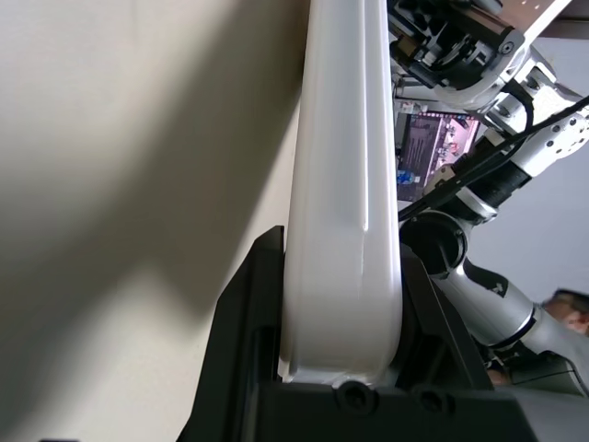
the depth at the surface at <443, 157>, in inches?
74.1 inches.
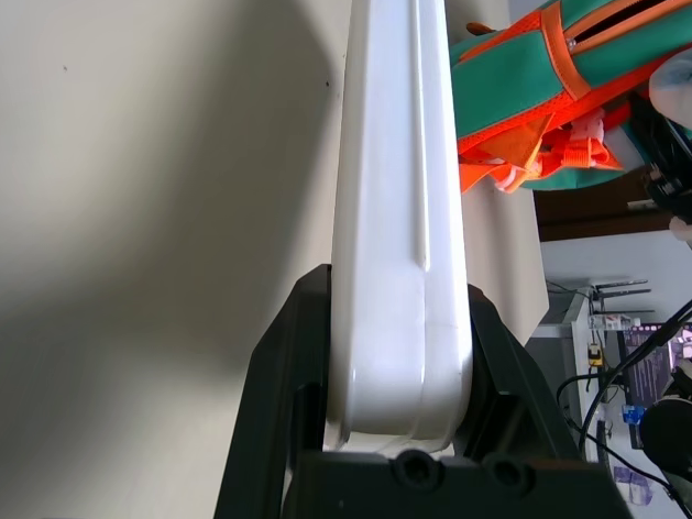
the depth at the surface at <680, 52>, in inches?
10.0 inches.
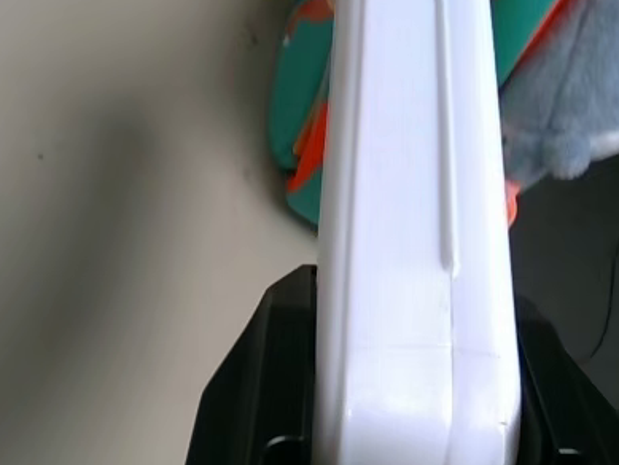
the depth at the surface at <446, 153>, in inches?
4.1 inches.
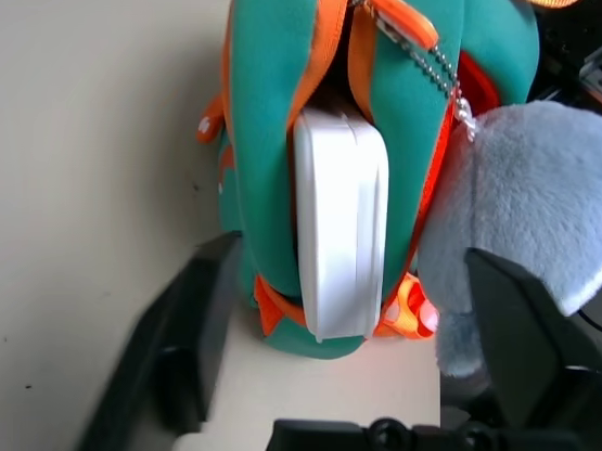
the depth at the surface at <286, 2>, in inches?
5.1 inches.
